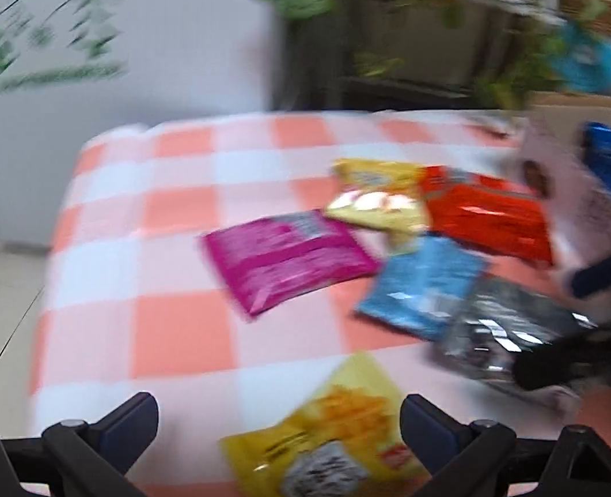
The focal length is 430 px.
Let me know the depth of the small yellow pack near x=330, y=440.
170 millimetres

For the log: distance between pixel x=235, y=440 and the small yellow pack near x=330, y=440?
42 millimetres

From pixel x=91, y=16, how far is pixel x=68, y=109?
127 millimetres

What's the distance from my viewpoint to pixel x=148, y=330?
218 millimetres

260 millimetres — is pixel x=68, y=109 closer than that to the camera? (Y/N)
N

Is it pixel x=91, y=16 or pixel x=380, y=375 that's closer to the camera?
pixel x=380, y=375

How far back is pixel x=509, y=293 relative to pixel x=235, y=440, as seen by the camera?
46 millimetres

